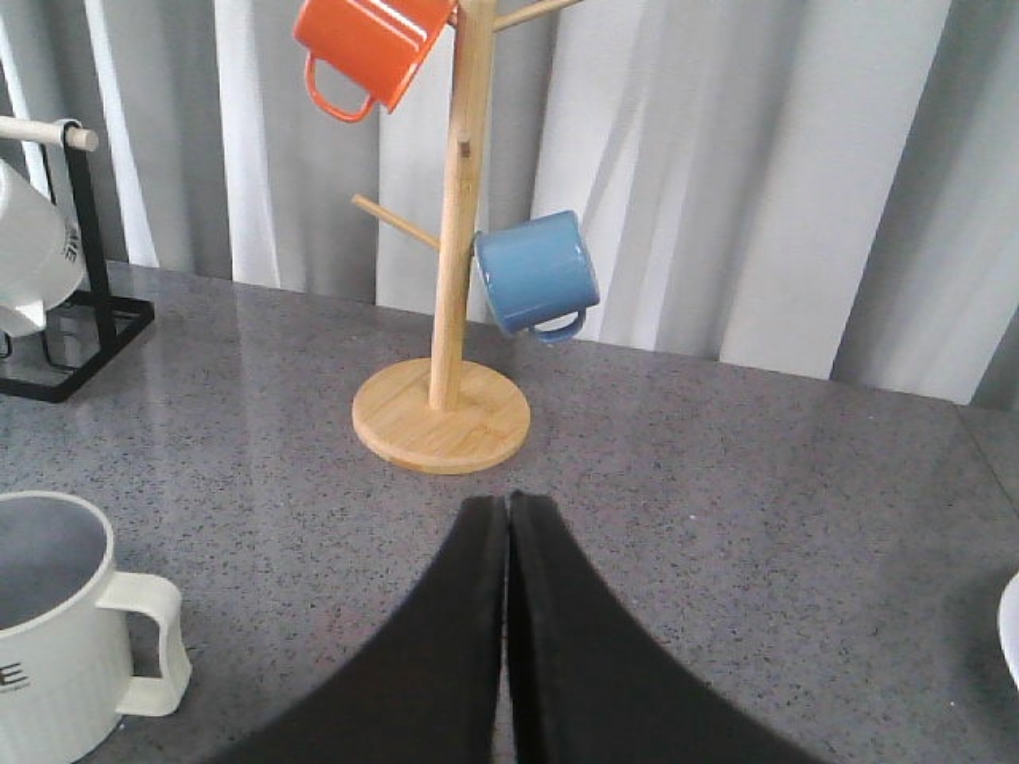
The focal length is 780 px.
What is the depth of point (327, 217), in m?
0.718
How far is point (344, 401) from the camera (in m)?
0.592
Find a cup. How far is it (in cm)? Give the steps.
Pixel: (535, 269)
Edges: (487, 296), (593, 267)
Size in pixels = sqrt((593 - 487)^2 + (296 - 267)^2) = 110 px
Actual size ≈ 6.9 cm
Depth = focal length * actual size / size in pixels = 780 * 6.9 / 110 = 48.9 cm
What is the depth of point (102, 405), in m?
0.554
